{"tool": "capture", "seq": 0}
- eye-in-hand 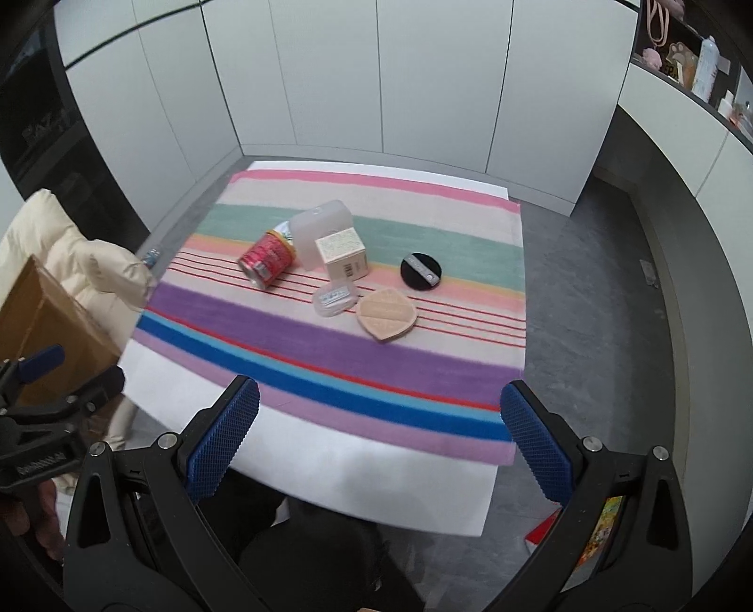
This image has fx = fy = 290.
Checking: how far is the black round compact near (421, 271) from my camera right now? around 363 mm
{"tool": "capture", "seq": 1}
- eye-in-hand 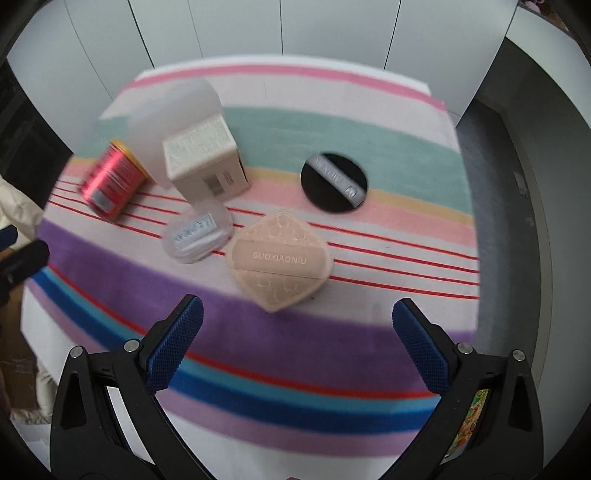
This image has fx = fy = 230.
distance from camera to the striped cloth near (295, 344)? around 140 mm
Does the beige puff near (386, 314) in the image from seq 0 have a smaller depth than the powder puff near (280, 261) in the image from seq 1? no
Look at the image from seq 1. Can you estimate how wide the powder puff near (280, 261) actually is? around 60 mm
